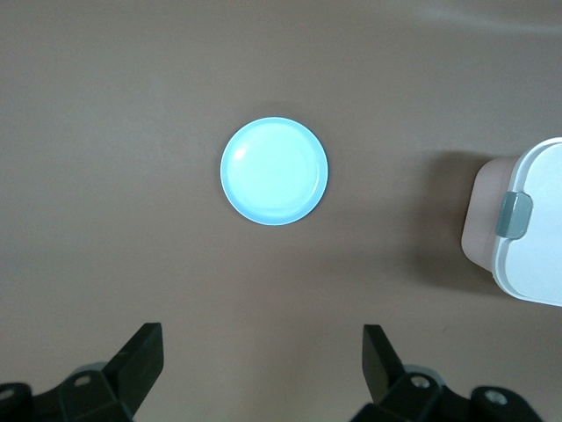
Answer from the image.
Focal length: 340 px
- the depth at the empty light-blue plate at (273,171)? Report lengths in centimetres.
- 60.2 cm
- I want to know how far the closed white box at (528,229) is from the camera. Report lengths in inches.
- 18.9 in
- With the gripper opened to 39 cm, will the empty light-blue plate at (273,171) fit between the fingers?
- yes
